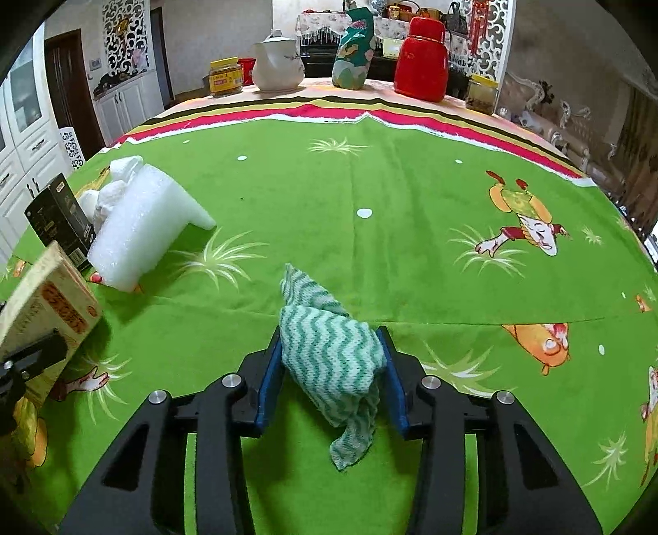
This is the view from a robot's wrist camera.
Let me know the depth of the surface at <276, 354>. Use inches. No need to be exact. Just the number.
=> 4
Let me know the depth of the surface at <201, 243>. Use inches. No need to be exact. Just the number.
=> 7
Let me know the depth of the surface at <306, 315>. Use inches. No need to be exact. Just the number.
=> 4
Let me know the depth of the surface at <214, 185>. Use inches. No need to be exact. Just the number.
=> 9
